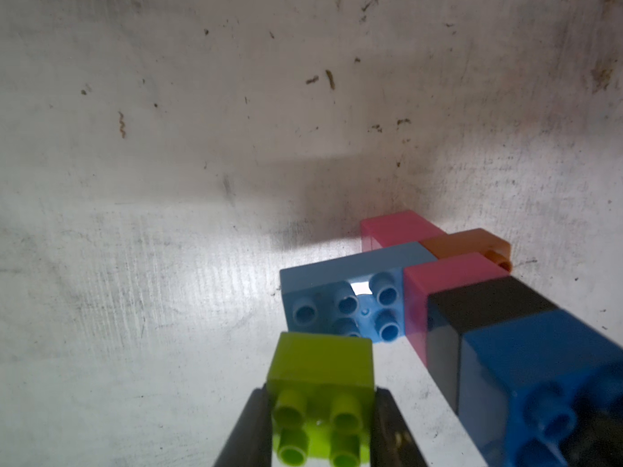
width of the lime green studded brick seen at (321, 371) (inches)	1.2
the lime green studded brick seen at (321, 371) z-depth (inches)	3.5
